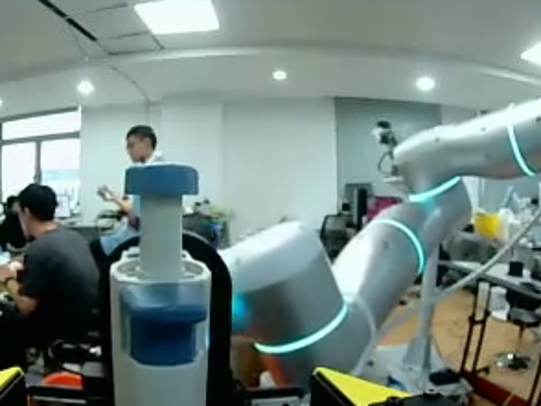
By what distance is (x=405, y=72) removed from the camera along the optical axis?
4.248 metres

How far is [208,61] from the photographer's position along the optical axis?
3.889m

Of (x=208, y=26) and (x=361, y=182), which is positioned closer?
(x=208, y=26)

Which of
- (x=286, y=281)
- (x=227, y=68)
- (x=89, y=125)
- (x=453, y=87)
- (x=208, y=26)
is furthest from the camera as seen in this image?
(x=89, y=125)

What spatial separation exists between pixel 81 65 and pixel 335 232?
11.649 ft

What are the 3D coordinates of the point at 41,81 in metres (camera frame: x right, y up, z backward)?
(-2.527, 1.469, -3.769)

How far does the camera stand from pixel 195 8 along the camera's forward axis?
276.2 cm

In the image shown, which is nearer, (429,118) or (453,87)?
(453,87)

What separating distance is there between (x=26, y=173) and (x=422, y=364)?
5.488 m

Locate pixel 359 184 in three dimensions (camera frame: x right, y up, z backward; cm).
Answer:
(127.8, 26.6, -546.1)

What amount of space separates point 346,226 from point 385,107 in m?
1.897

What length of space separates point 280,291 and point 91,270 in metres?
1.578

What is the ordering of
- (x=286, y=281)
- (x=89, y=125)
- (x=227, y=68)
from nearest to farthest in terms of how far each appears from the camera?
(x=286, y=281) < (x=227, y=68) < (x=89, y=125)

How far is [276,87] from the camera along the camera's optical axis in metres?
4.964

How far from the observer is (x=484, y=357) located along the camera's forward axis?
102.30 inches

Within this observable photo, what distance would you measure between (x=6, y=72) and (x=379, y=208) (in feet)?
16.504

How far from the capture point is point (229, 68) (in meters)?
4.178

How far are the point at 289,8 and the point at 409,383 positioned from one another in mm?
2843

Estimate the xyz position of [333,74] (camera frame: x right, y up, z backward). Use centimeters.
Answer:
(80.6, 150.2, -442.8)

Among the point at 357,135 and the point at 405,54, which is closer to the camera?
the point at 405,54

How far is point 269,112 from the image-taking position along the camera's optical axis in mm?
5353

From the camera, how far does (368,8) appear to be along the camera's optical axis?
9.556 feet

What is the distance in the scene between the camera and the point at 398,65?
401.8cm
